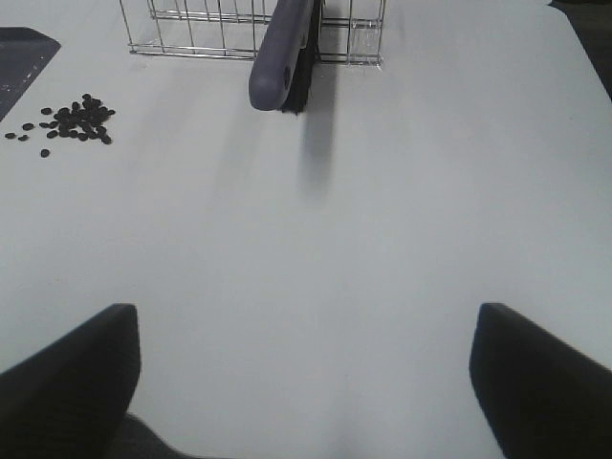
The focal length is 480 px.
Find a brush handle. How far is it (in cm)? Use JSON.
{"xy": [273, 71], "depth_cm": 34.0}
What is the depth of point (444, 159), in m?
0.47
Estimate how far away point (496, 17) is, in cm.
63.6
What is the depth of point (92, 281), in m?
0.38
